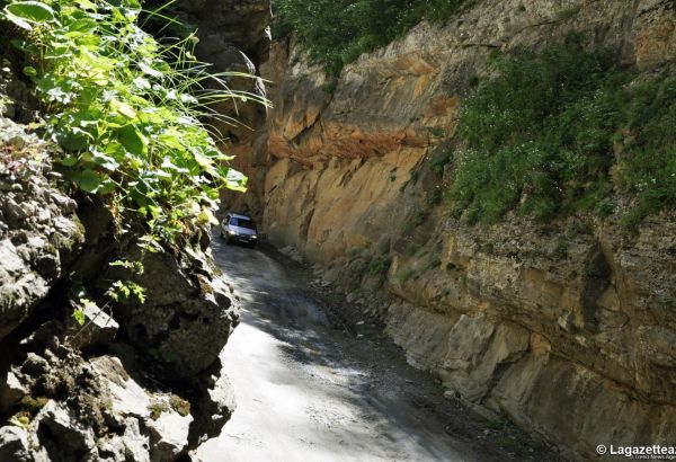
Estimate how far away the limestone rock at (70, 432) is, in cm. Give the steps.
Endpoints: (52, 400), (52, 461)
Real size ≈ 29.6 cm
Size in the image = 461 − 400 = 61 px
Focal length ≈ 630 px
Depth = focal length × real size / size in the image = 630 × 29.6 / 61 = 305.7 cm
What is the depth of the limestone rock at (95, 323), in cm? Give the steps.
Endpoints: (106, 312), (73, 347)
Real size ≈ 26.3 cm
Size in the image = √((106 − 73)² + (347 − 312)²) = 48 px
Depth = focal length × real size / size in the image = 630 × 26.3 / 48 = 345.2 cm
